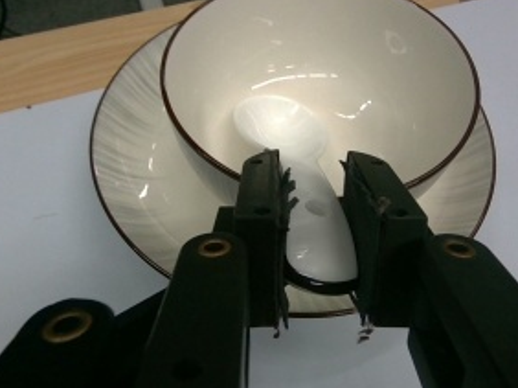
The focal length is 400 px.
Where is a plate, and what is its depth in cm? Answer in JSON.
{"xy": [162, 192], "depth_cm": 18.3}
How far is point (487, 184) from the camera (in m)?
0.17
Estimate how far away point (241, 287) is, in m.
0.06
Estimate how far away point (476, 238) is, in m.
0.19
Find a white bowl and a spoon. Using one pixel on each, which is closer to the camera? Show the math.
White bowl: at (320, 41), depth ≈ 18.5 cm
Spoon: at (327, 256), depth ≈ 9.0 cm
Depths: 9.0 < 18.5
Closer to the camera: spoon
